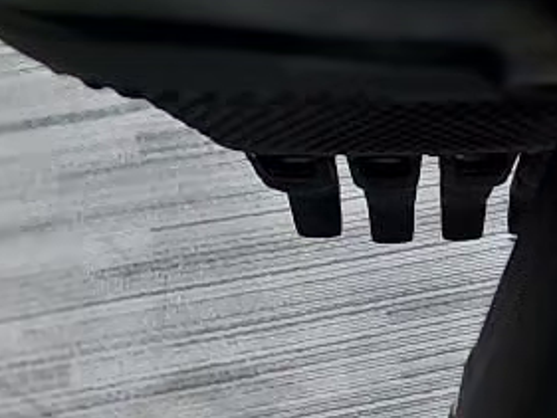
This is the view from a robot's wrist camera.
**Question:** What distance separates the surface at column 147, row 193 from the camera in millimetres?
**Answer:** Close to 703 millimeters.

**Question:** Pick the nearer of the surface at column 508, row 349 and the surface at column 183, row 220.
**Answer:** It looks like the surface at column 508, row 349 is nearer.

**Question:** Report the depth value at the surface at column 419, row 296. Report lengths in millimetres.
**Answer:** Approximately 614 millimeters.

